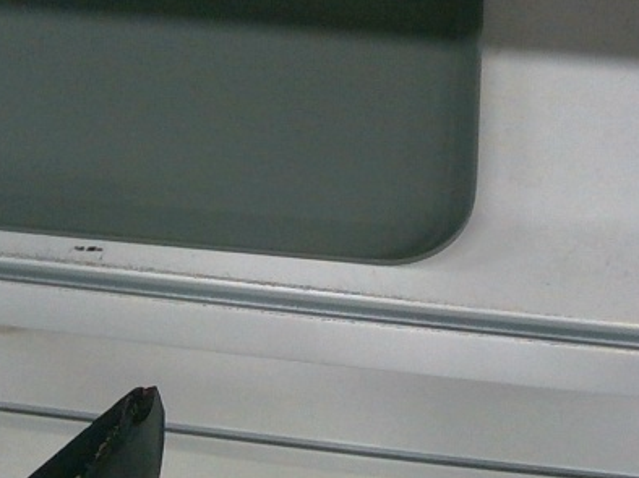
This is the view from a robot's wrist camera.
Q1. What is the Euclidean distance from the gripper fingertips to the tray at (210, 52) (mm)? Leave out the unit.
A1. 249

